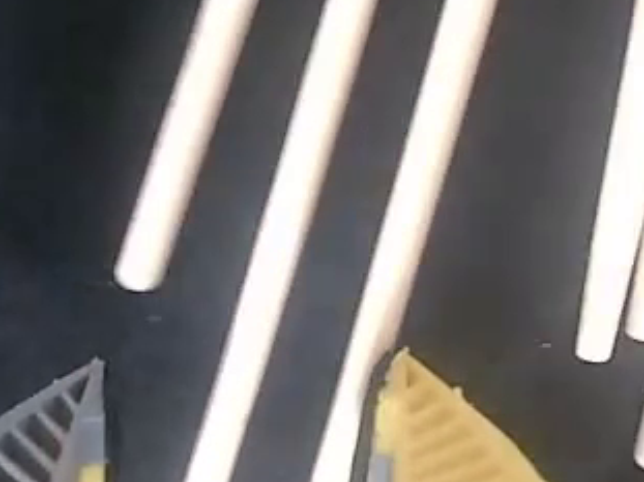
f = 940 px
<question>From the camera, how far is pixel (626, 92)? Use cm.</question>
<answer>Roughly 12.7 centimeters.</answer>
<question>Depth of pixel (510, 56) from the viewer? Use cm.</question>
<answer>Roughly 12.7 centimeters.</answer>
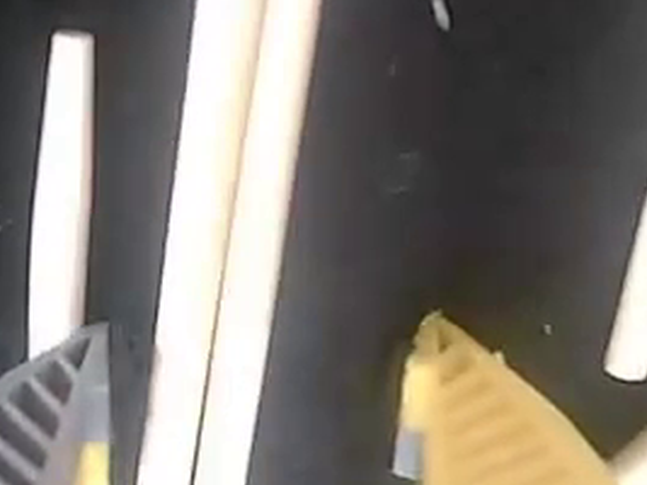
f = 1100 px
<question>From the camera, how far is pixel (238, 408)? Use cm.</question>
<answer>Roughly 13.0 centimeters.</answer>
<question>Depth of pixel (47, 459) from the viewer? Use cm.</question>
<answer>Roughly 10.3 centimeters.</answer>
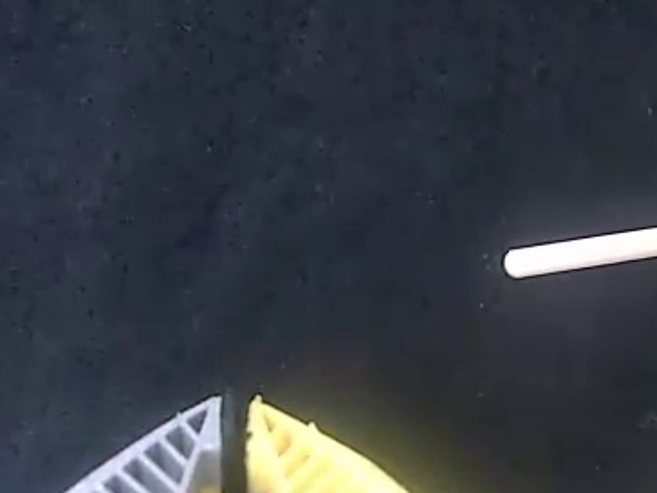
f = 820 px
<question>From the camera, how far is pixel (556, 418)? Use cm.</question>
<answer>Roughly 16.1 centimeters.</answer>
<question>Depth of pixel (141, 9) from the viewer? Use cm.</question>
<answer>Roughly 18.3 centimeters.</answer>
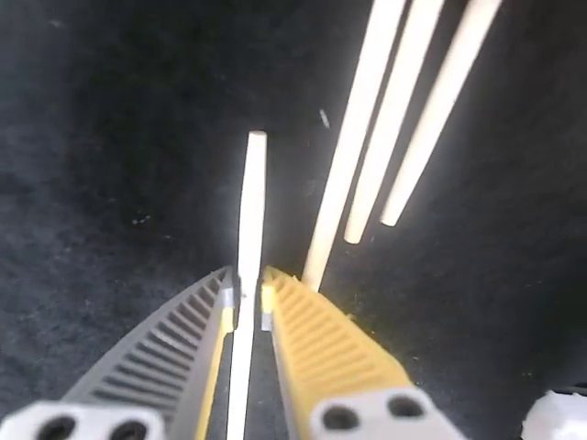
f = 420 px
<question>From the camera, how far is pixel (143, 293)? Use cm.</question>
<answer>Roughly 12.0 centimeters.</answer>
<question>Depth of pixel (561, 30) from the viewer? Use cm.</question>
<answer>Roughly 9.6 centimeters.</answer>
